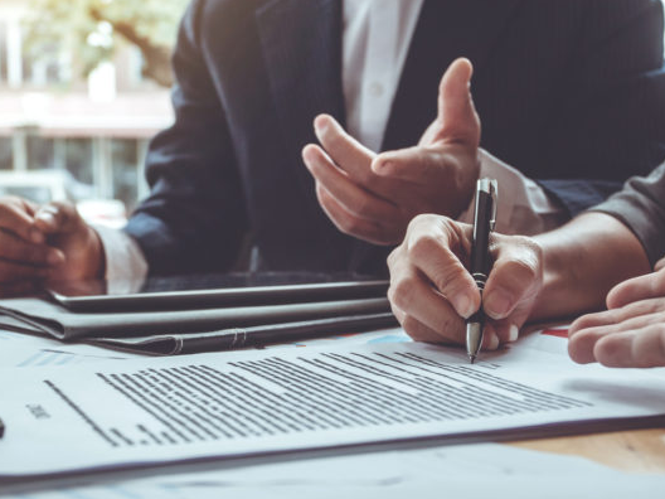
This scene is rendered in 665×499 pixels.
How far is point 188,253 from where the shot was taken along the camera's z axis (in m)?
1.62

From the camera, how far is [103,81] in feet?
9.75

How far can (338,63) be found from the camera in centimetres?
157

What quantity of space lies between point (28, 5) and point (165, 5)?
1.74 feet

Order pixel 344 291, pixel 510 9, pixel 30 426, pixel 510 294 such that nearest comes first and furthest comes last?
pixel 30 426 → pixel 510 294 → pixel 344 291 → pixel 510 9

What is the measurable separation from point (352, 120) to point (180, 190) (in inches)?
14.5

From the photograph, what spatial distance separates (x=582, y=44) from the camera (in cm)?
148

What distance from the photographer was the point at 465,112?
3.51 feet

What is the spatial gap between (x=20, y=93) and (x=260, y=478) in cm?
296

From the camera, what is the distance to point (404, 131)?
1.49 meters

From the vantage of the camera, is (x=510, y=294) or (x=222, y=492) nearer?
(x=222, y=492)

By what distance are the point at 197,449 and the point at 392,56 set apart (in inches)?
47.6

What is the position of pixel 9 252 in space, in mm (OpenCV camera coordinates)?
(-464, 4, 1161)

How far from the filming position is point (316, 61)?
1.58 m

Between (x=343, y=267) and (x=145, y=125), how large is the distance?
1.72m

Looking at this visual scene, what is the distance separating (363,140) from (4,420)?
1141 millimetres

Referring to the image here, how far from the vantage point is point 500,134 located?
1516 millimetres

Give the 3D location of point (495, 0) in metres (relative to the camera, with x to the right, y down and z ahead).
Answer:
(0.28, -0.44, 1.50)

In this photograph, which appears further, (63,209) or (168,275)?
(168,275)

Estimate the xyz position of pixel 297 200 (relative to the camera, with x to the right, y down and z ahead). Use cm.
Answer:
(-7, -9, 162)

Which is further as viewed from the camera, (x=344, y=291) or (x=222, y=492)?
(x=344, y=291)

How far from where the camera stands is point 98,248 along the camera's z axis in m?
1.35

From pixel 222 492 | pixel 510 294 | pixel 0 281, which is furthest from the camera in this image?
pixel 0 281
